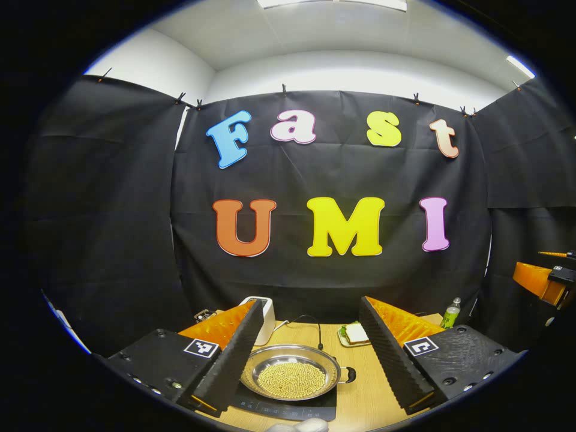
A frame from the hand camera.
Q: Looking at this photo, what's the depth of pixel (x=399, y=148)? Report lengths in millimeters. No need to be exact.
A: 777 millimetres
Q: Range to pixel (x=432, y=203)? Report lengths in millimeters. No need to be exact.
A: 709 millimetres
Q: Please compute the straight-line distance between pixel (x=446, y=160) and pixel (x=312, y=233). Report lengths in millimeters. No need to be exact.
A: 846 millimetres
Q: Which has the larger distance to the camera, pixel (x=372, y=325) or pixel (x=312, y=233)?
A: Pixel (x=312, y=233)
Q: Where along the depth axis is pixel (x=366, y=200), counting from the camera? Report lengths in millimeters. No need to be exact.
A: 781 millimetres
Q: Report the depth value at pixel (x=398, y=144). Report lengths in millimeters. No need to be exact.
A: 784 millimetres
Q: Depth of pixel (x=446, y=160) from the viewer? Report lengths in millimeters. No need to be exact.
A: 721 millimetres
